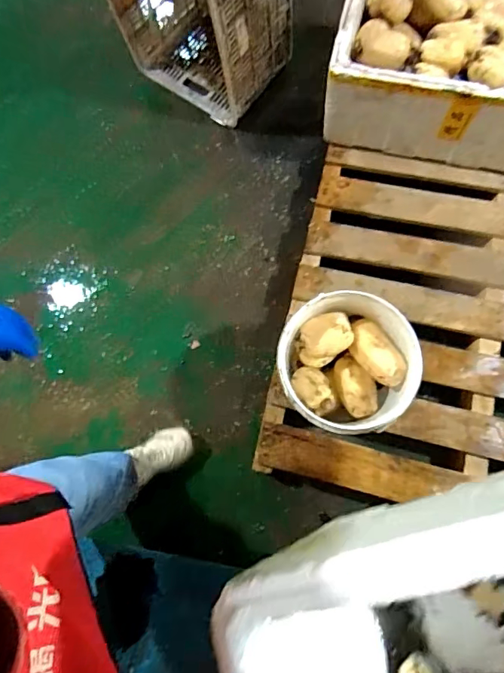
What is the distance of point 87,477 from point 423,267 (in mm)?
904

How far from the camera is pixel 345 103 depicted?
1.067 meters

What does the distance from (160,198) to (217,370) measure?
0.599m

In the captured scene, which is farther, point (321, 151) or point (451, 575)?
point (321, 151)

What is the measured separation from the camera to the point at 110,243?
1442 mm

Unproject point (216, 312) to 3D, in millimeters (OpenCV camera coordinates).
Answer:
(-101, -84, 1338)

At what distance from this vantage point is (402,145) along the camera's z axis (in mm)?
1180

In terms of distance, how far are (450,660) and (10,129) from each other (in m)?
1.824

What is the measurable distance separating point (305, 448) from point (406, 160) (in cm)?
80.7

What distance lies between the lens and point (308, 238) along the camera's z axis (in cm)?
122.8

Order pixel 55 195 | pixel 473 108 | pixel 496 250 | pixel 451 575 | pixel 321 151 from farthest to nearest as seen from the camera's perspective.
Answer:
pixel 55 195, pixel 321 151, pixel 496 250, pixel 473 108, pixel 451 575

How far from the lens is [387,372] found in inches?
36.26

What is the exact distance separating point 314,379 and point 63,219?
3.269 ft

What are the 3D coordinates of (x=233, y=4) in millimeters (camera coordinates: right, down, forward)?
(-44, -811, 1016)

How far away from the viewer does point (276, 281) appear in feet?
4.349

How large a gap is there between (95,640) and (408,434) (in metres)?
0.748

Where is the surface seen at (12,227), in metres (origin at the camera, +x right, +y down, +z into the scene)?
(-0.757, -0.359, 1.437)

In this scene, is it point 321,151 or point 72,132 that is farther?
point 72,132

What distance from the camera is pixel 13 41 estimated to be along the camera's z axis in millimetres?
1809

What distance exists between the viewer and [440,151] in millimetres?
1153

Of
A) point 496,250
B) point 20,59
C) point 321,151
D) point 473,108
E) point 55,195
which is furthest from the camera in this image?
point 20,59

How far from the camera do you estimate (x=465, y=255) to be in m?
1.166
